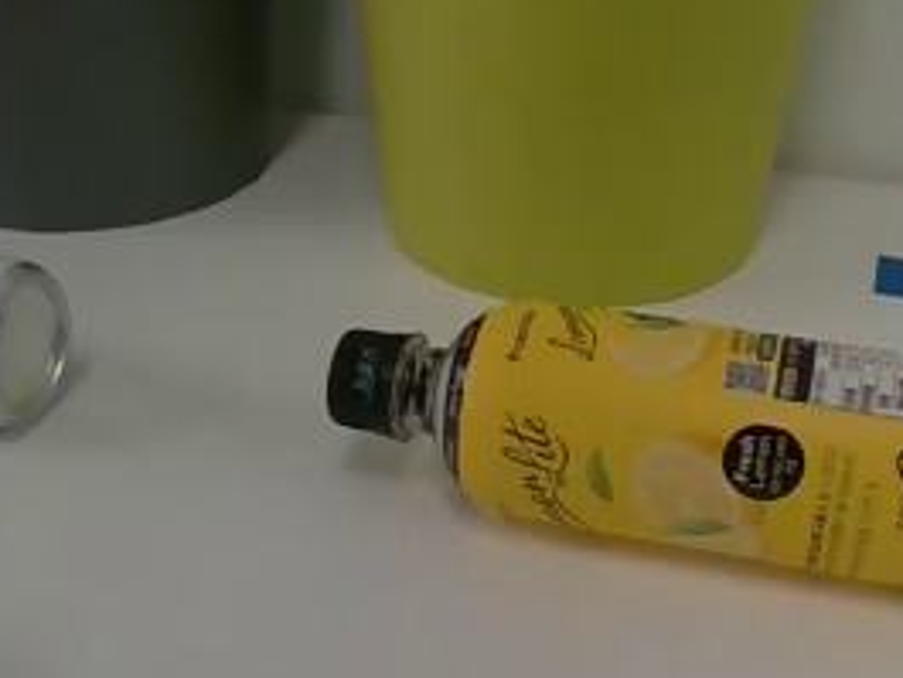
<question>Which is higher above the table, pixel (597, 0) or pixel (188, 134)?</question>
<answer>Pixel (597, 0).</answer>
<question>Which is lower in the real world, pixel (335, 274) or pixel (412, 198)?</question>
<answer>Pixel (335, 274).</answer>
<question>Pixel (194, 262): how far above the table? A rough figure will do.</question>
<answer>0 cm.</answer>
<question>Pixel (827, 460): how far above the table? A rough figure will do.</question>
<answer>5 cm.</answer>
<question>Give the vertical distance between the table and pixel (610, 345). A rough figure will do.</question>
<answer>6 cm.</answer>
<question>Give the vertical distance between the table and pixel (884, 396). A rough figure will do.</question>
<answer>6 cm.</answer>
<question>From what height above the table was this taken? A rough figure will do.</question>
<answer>24 cm.</answer>
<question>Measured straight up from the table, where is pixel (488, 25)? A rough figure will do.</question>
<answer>11 cm.</answer>
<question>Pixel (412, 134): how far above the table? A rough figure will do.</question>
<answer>6 cm.</answer>
